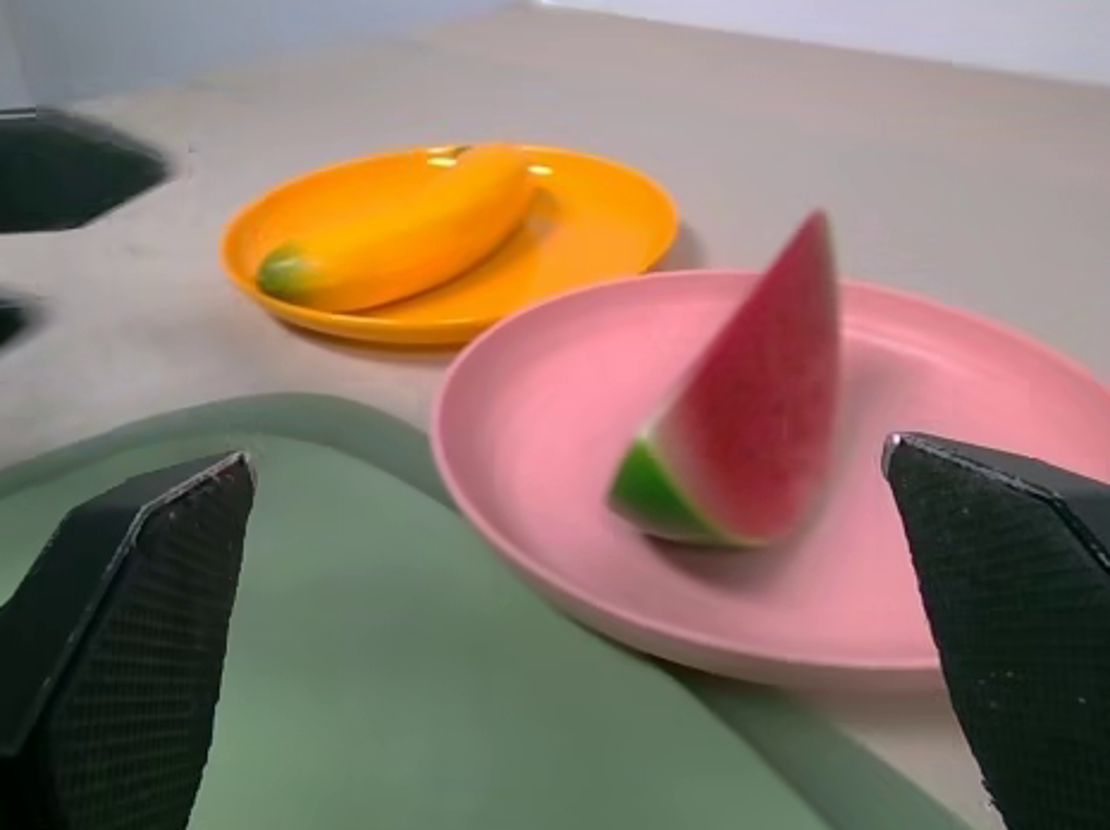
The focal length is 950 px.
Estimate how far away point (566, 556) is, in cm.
24.7
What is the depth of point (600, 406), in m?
0.306
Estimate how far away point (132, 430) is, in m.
0.325
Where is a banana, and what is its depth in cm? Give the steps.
Location: (407, 246)
Edge pixels: (385, 208), (424, 290)
Size in pixels = √((424 − 385)² + (290 − 208)²) = 91 px
True size ≈ 3.7 cm
Depth = focal length × true size / size in pixels = 950 × 3.7 / 91 = 38.6 cm
